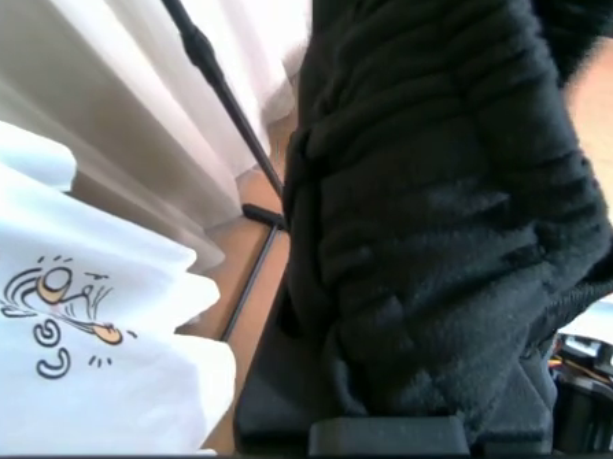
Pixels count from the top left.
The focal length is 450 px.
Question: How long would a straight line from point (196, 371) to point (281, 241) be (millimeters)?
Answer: 605 mm

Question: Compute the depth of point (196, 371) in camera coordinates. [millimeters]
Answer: 764 mm

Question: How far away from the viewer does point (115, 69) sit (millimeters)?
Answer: 708 mm

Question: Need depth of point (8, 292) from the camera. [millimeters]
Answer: 501 mm

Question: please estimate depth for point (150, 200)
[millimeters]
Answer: 979 mm

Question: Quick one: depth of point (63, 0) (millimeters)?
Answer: 587 mm

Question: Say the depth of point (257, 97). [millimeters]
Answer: 1295 mm

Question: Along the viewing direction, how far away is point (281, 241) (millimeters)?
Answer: 1322 mm

